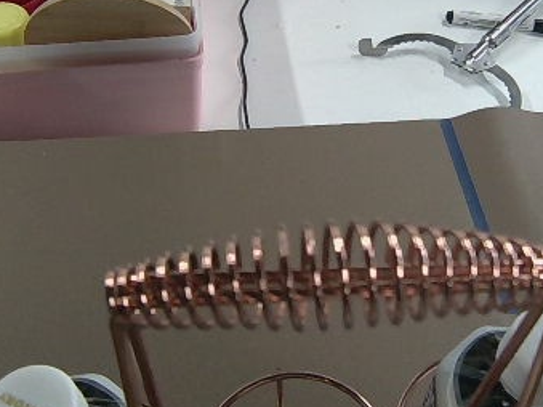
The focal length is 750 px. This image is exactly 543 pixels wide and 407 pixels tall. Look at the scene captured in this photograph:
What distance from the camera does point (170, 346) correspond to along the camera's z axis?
1.619ft

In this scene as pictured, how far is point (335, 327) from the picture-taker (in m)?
0.502

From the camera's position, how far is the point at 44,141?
2.016 ft

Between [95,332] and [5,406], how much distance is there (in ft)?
0.858

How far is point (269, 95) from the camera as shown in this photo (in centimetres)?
80.4

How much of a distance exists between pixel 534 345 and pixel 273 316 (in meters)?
0.140

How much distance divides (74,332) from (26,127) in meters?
0.286

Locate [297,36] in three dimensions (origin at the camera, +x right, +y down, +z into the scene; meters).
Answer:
(0.030, -0.199, 0.874)

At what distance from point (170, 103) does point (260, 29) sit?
210 millimetres

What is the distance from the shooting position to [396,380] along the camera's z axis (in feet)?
1.561

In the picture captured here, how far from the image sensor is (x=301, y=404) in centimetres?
46.7

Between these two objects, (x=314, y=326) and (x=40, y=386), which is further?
(x=314, y=326)

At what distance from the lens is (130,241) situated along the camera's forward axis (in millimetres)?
549

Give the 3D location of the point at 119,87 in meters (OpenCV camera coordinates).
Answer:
(-0.141, -0.108, 0.696)

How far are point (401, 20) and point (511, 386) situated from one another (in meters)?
0.705

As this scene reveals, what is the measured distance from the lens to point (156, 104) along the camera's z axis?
72.2cm

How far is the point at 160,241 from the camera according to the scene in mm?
549

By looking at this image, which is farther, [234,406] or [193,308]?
[234,406]

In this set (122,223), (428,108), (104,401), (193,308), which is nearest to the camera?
(193,308)

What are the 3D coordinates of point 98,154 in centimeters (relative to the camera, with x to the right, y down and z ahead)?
(-13.7, -4.0, 60.5)

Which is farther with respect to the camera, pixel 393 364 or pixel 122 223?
pixel 122 223

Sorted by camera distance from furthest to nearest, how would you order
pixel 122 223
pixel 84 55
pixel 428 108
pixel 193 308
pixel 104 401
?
1. pixel 428 108
2. pixel 84 55
3. pixel 122 223
4. pixel 104 401
5. pixel 193 308

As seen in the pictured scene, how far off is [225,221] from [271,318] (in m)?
0.416
